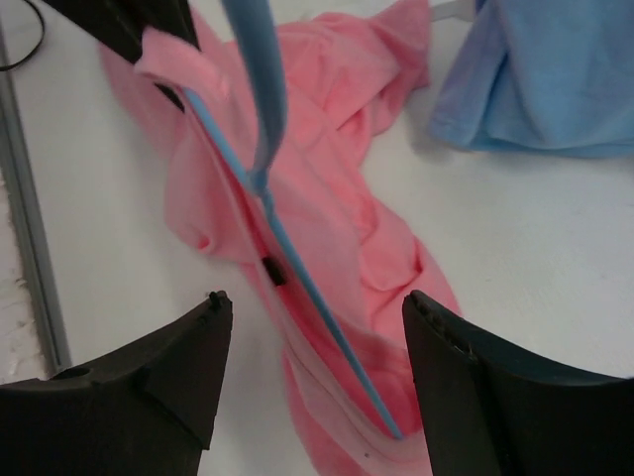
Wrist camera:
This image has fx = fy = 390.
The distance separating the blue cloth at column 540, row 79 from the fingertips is twenty centimetres.
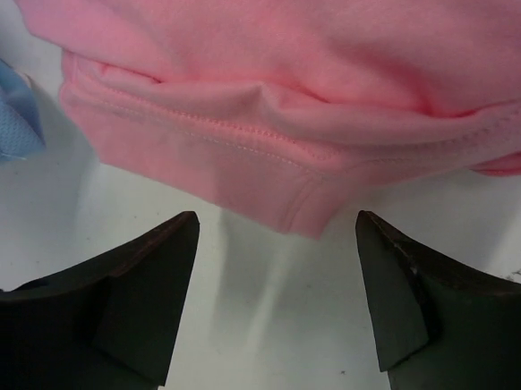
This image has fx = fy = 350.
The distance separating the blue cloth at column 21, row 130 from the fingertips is eleven centimetres.
